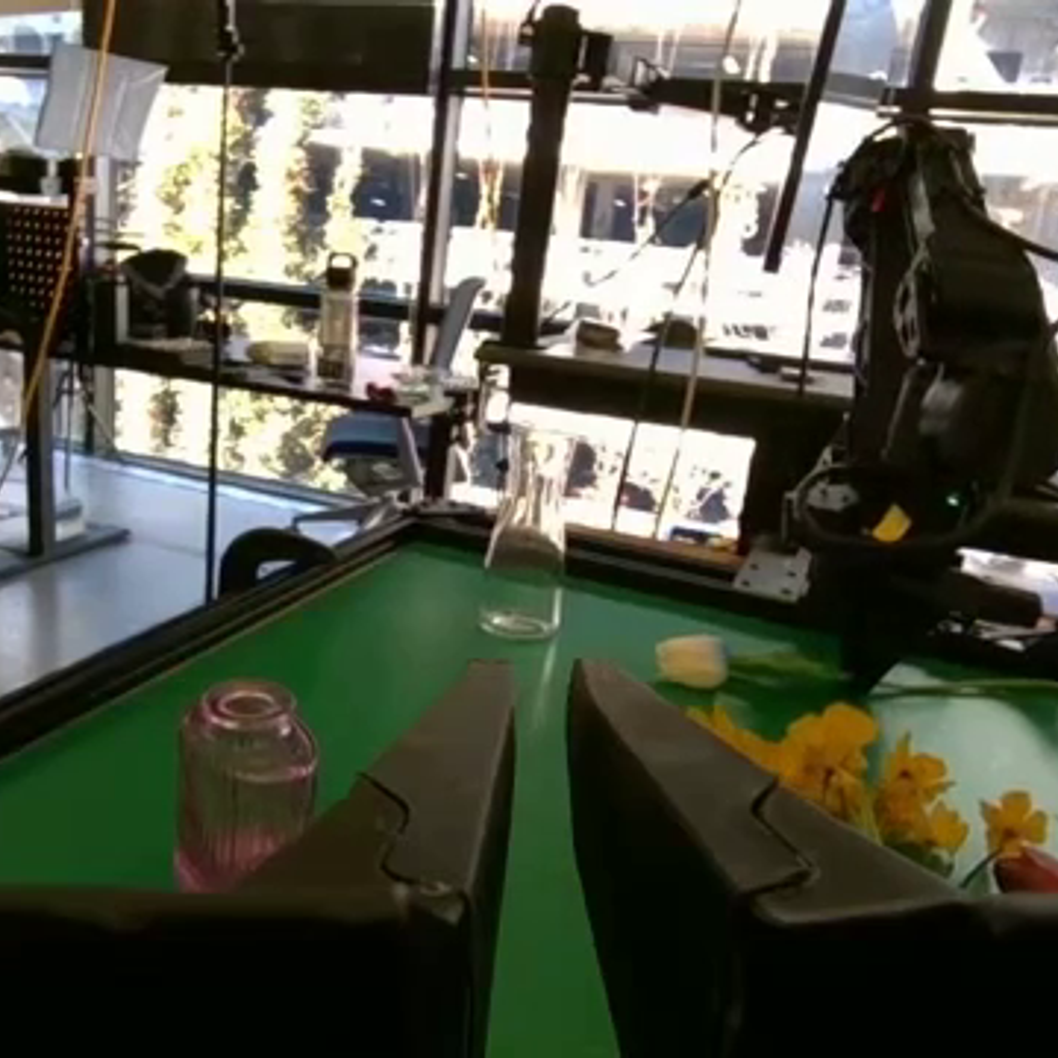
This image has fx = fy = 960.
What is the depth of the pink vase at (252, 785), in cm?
36.3
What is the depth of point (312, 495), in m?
3.655
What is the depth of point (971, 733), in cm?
57.5
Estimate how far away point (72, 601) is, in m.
2.753
